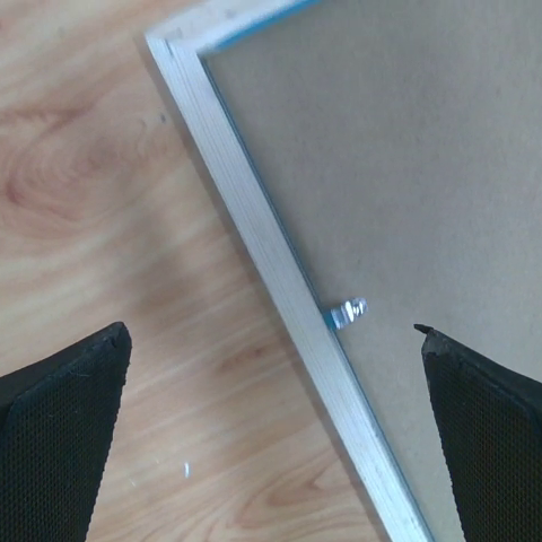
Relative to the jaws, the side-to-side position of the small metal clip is 0.030 metres right.
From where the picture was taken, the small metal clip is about 0.200 metres away.
